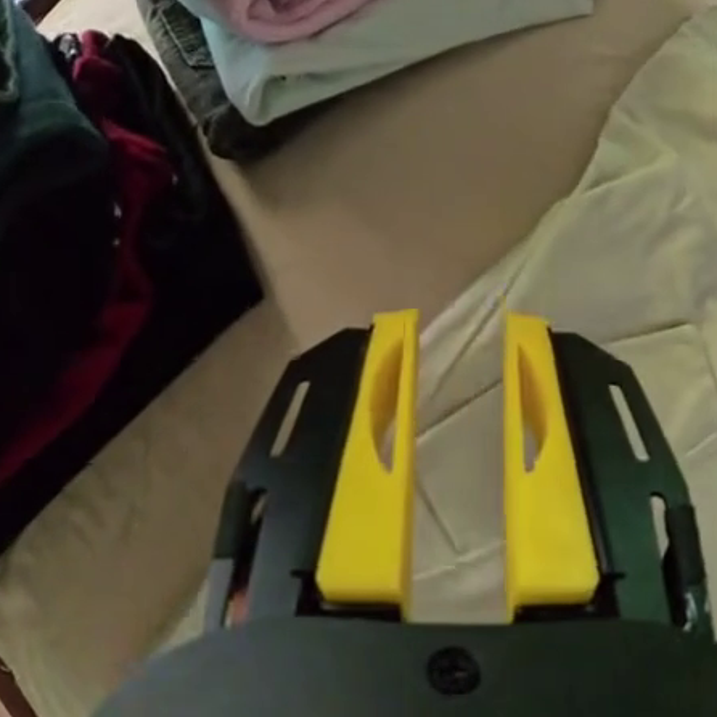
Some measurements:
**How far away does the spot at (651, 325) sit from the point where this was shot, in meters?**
Around 0.17 meters.

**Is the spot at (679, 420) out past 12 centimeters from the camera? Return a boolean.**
True

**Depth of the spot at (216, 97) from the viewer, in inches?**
Around 9 inches.

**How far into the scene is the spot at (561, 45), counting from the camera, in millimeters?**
Around 223 millimeters.

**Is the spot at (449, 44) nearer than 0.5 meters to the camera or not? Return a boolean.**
True

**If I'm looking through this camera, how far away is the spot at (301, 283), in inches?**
Around 9 inches.

